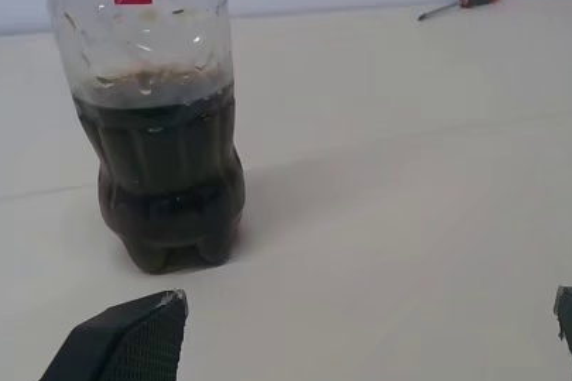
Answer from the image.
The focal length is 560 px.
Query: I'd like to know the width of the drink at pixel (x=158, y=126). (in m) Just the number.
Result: 0.057
